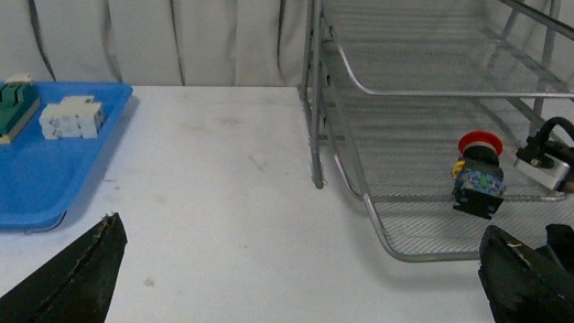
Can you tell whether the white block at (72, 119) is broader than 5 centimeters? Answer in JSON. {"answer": true}
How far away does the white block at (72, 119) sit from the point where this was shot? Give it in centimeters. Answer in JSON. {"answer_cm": 59.5}
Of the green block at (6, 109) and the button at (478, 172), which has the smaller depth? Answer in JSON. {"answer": "button"}
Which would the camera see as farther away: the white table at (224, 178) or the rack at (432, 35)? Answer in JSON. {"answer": "rack"}
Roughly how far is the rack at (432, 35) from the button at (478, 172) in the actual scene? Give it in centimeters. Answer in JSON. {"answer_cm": 33.6}
